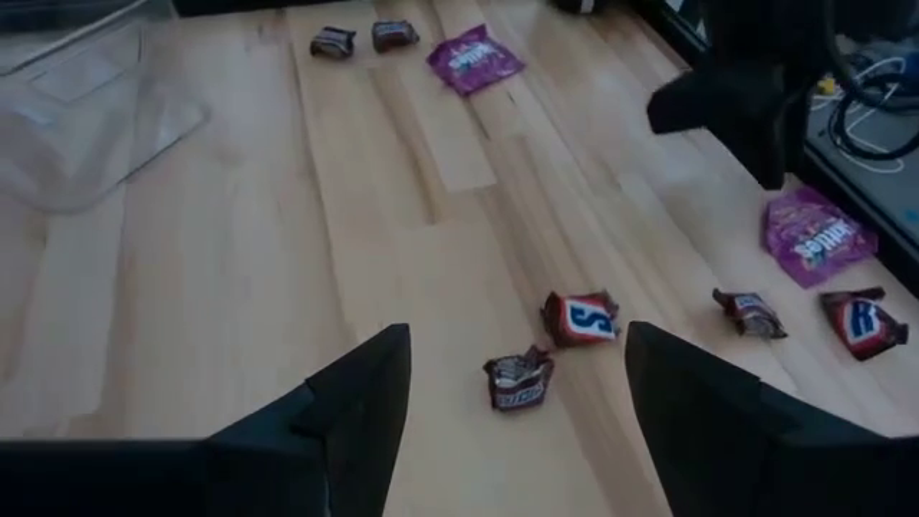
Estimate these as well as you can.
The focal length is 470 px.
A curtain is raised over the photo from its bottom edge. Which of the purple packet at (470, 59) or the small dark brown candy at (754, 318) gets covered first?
The small dark brown candy.
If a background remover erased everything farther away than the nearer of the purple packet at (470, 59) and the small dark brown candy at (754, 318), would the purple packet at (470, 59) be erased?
Yes.
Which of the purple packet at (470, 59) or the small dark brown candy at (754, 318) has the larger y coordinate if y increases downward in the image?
The small dark brown candy.
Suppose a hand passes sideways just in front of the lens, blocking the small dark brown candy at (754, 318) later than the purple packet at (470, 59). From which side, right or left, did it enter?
Left.
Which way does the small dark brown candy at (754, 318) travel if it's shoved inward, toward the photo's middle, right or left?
Left.
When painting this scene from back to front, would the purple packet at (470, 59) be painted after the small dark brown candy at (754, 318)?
No.
